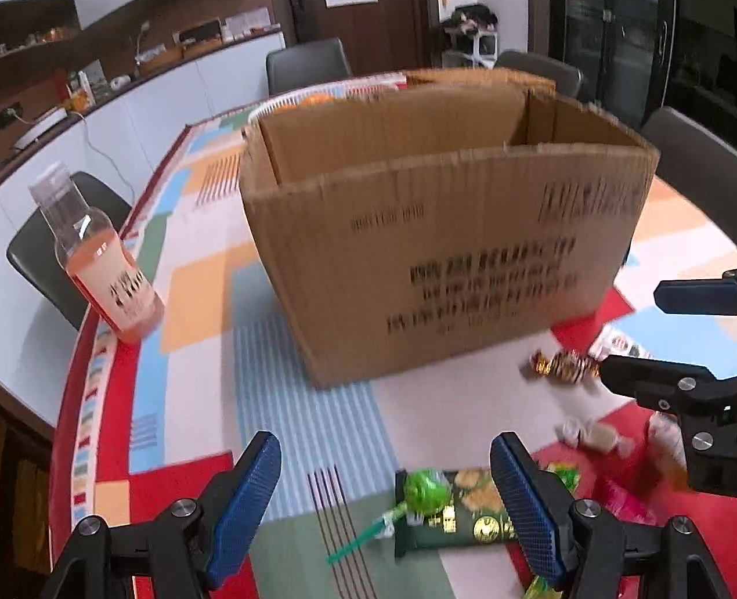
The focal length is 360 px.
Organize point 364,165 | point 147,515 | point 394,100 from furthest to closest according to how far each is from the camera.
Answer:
point 364,165, point 394,100, point 147,515

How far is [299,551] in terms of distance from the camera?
0.551ft

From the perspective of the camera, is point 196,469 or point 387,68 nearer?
point 196,469

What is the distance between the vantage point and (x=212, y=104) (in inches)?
62.05

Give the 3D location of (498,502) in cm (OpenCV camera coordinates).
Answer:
(7.2, 11.1, 16.5)

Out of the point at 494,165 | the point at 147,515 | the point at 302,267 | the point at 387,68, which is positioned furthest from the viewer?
the point at 387,68

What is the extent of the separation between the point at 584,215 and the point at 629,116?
167.8 cm

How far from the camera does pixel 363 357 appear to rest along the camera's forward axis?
0.724 feet

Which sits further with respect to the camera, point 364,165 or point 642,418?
point 364,165

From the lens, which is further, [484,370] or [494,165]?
[484,370]

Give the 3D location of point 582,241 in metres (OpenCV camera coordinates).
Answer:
(0.126, -0.038, 0.184)

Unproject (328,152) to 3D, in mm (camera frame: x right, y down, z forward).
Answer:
(-32, -116, 264)

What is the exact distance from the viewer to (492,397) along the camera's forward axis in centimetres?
22.2

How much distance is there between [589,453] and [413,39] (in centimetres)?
265.3

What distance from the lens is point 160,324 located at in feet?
1.05

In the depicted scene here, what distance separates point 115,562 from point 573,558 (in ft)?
0.36

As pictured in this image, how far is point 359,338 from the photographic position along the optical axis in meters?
0.20

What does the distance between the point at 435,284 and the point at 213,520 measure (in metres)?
0.15

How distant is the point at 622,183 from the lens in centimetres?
15.5

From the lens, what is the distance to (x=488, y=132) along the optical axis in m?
0.27

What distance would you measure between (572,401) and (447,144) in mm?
224

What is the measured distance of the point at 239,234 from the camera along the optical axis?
402 mm

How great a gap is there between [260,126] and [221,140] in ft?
2.00
